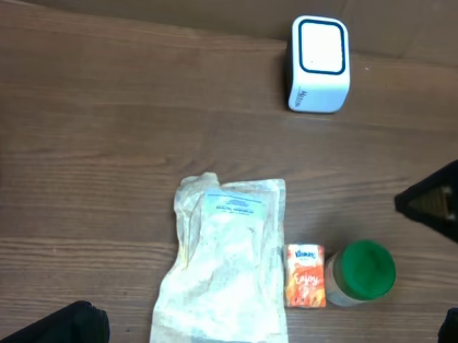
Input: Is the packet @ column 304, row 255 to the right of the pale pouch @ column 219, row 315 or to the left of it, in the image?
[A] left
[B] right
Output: B
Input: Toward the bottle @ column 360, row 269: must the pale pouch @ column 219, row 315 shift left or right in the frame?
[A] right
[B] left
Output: A
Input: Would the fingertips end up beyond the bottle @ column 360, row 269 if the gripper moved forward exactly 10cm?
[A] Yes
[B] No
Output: B
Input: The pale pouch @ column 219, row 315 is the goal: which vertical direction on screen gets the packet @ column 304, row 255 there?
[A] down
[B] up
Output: A
